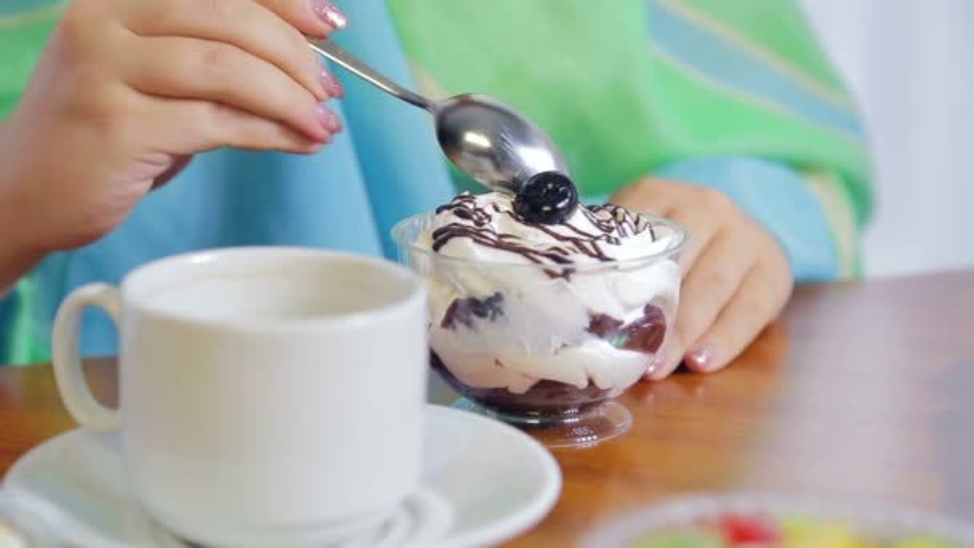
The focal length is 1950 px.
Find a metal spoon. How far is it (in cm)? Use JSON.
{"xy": [470, 130], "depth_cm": 66.2}
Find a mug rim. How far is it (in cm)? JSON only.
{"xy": [273, 326], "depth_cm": 47.1}
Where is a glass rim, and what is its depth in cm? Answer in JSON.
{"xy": [575, 268], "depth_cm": 57.5}
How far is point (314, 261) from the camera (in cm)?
51.8
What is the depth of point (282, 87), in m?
0.62
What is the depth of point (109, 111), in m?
0.63
